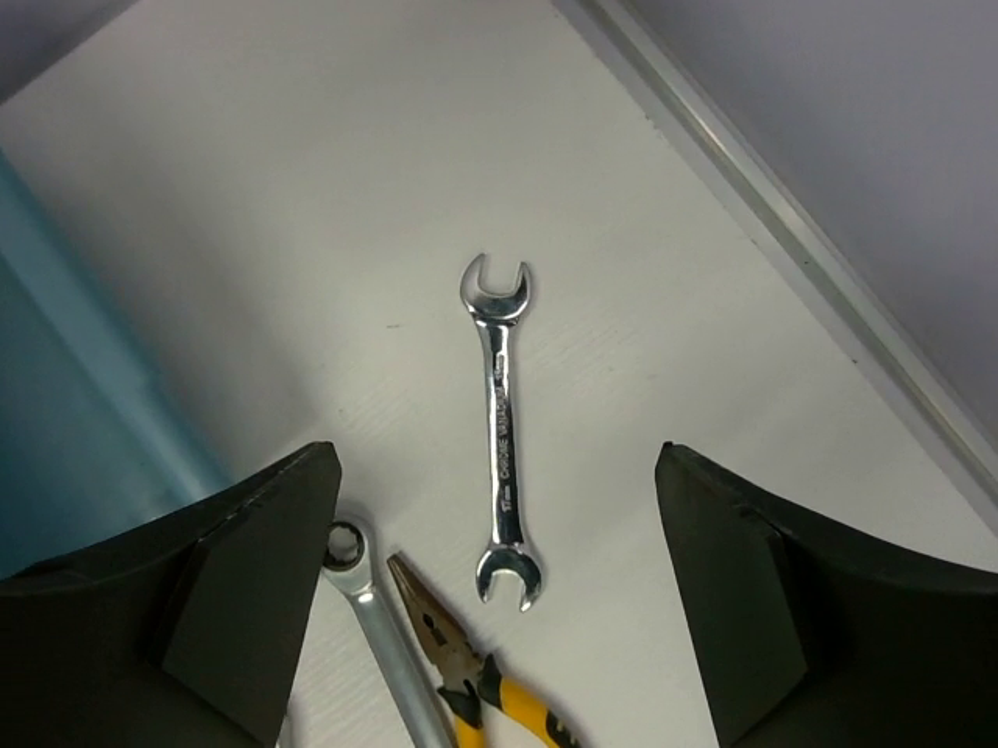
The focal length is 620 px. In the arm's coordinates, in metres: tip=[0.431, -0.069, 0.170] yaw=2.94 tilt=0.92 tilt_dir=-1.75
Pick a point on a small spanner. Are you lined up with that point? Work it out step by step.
Small spanner: pixel (502, 429)
Spot straight below the gripper: (509, 434)
Offset right in the picture: about -0.004 m
Offset up in the picture: about 0.003 m
Picture right, in the arm's axes = (cos(yaw), sin(yaw)) = (cos(2.94), sin(2.94)) = (-0.980, 0.200)
Picture up, in the arm's axes = (-sin(yaw), cos(yaw)) = (-0.200, -0.980)
Move = offset right * picture right + offset up * picture up = -0.004 * (-0.980, 0.200) + 0.003 * (-0.200, -0.980) = (0.003, -0.004) m
Target = tip + move = (0.431, -0.069) + (0.003, -0.004) = (0.434, -0.073) m
Length of the move = sqrt(0.003^2 + (-0.004)^2) = 0.005 m
Lined up (within 0.02 m)? 0.005 < 0.02, so yes
